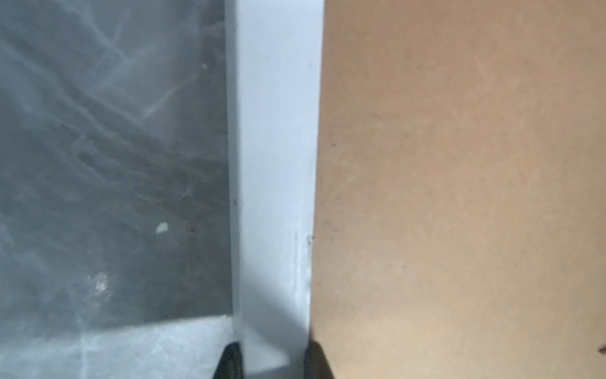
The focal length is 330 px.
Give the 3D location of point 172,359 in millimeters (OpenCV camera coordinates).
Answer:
(-45, 53, 109)

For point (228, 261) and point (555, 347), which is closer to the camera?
point (228, 261)

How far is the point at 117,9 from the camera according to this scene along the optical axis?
0.248 ft

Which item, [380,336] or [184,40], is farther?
[380,336]

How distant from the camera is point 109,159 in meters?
0.085

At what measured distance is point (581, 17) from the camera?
93 mm

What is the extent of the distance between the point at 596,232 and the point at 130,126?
6.14 inches

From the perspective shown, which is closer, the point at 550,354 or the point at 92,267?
the point at 92,267

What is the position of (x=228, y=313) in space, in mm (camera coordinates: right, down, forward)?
(-26, 39, 111)

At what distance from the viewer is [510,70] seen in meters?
0.093

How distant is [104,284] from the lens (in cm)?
9.5

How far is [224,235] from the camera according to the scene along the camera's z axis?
0.102m

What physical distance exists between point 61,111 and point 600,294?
18.9 centimetres

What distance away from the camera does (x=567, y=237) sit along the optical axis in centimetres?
12.0

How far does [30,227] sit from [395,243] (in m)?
0.105

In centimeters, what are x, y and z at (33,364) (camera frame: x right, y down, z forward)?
(-8.3, 5.0, 9.5)

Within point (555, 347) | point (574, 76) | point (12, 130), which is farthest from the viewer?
point (555, 347)

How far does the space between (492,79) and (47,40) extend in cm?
11.6

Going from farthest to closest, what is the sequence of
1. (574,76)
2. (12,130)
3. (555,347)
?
(555,347), (574,76), (12,130)

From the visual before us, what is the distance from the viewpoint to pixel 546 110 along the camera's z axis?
0.101 m

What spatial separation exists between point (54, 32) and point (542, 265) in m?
0.162

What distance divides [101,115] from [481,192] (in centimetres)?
11.1

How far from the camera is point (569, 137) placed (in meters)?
0.106
